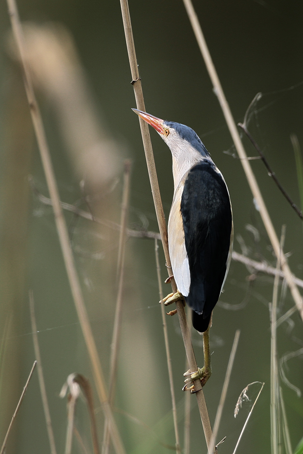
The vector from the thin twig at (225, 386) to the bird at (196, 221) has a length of 21 centimetres.
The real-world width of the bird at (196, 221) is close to 8 centimetres.
